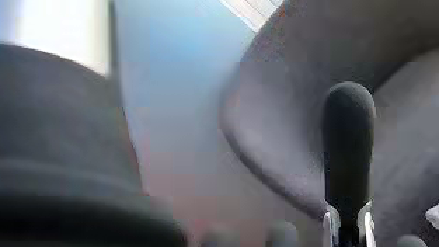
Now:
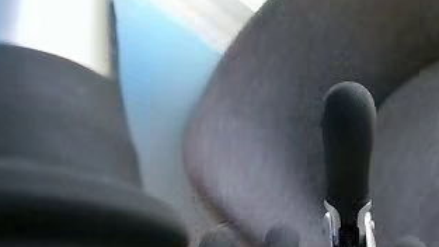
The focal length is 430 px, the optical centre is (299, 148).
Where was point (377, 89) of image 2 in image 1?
[380, 73]
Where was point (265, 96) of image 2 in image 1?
[287, 71]
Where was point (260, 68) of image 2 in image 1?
[284, 48]
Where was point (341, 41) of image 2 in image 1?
[352, 29]
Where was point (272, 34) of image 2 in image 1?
[296, 21]
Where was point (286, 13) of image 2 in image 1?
[309, 4]
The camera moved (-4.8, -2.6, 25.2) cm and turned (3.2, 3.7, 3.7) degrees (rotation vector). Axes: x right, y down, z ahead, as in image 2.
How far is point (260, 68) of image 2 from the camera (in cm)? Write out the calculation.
Same point in image 1: (284, 48)
Lens distortion: small
With the camera's turn undone = (284, 48) rotated by (-3.2, -3.7, -3.7) degrees = (251, 75)
Disparity in x = 251 - 260 = -9 px, too small to triangulate
Depth by eye ≈ 102.4 cm
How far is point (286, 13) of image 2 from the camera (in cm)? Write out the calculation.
Same point in image 1: (309, 4)
Lens distortion: small
With the camera's turn undone = (309, 4) rotated by (-3.2, -3.7, -3.7) degrees = (273, 31)
Disparity in y = 31 - 13 = 18 px
Pixels from centre = 31 - 148 = -117 px
Depth = (focal length × move down - pixels from centre × move ahead) / disparity = (430 × (-2.6) - (-117) × 25.2) / 18 = (-1118 - (-2948.4)) / 18 = 1830.4 / 18 = 101.7 cm
